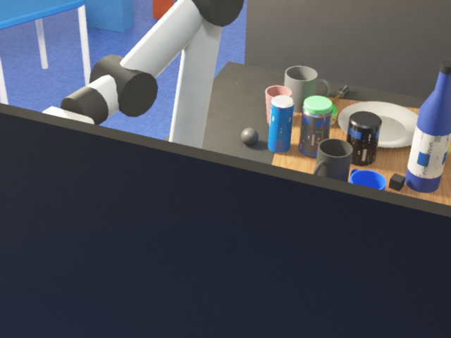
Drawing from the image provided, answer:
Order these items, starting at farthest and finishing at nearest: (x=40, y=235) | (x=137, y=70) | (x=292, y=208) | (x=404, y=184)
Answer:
(x=404, y=184) > (x=137, y=70) > (x=40, y=235) > (x=292, y=208)

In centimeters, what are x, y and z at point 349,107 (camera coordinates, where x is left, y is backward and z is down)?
(-32.0, -188.0, -16.0)

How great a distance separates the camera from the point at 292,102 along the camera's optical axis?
1.665m

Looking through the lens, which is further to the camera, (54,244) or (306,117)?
(306,117)

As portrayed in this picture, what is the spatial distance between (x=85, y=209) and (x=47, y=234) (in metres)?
0.092

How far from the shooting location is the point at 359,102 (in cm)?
193.8

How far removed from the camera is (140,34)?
3660 millimetres

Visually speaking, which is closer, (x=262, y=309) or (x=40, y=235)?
(x=262, y=309)

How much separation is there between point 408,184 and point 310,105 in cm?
28.4

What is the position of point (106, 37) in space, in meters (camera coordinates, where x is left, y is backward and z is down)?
(0.594, -3.617, -0.654)

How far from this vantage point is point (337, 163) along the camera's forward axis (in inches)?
60.78

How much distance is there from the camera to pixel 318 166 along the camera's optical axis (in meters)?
1.537

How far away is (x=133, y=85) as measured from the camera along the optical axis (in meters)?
1.202

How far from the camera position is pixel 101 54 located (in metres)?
3.466

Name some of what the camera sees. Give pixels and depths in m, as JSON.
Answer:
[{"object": "mug", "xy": [333, 163], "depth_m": 1.544}, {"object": "jar", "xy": [314, 124], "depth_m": 1.661}]

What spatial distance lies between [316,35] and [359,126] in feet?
2.052

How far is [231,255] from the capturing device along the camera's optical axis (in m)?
0.900

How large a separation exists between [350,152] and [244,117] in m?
0.391
